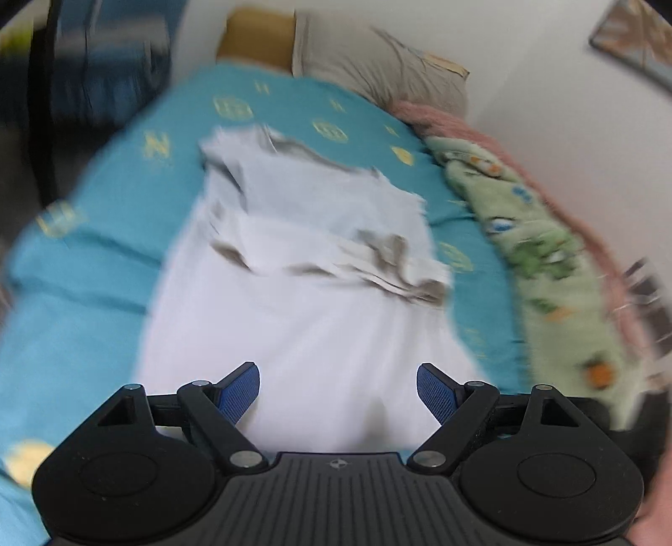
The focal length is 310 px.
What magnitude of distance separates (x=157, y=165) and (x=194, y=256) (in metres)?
0.170

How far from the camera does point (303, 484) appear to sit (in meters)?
0.053

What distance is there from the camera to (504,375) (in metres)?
0.373

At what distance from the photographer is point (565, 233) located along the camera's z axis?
0.540 m

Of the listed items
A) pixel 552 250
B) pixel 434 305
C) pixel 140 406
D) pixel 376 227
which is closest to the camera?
pixel 140 406

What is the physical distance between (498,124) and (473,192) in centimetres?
72.6

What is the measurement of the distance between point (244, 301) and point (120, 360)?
110 millimetres

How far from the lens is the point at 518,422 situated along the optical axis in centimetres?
8.6

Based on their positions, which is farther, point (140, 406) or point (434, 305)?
point (434, 305)

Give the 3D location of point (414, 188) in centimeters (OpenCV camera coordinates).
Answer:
(14.9, -20.7, 58.5)

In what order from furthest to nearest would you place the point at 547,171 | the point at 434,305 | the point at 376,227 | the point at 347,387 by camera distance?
1. the point at 547,171
2. the point at 376,227
3. the point at 434,305
4. the point at 347,387

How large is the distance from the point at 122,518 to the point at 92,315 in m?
0.216

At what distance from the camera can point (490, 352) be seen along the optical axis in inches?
15.28

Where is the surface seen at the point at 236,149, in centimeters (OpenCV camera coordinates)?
(-11.7, -16.4, 31.7)

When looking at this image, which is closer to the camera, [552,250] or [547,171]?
[552,250]

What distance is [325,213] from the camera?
34.8cm

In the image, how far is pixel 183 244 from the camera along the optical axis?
0.245 meters

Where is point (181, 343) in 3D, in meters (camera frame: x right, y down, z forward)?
(-0.114, 0.036, 0.204)

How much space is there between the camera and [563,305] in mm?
426

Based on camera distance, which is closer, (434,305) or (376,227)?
(434,305)

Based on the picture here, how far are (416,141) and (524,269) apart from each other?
510mm

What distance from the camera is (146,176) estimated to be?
11.55 inches

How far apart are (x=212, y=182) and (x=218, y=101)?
302mm
